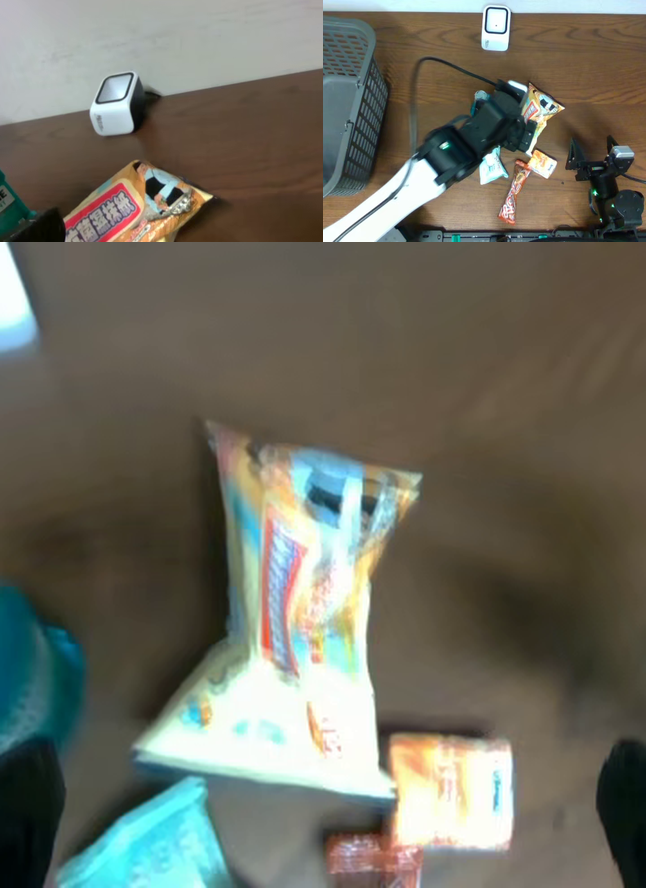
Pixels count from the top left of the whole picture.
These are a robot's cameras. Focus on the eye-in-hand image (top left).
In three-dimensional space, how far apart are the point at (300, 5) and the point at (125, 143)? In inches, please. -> ~16 in
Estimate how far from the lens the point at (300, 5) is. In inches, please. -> ~19 in
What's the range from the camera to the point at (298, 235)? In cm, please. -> ~24 cm
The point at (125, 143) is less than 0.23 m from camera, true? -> no
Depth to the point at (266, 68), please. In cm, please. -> ~55 cm
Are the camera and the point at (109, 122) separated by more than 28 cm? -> yes
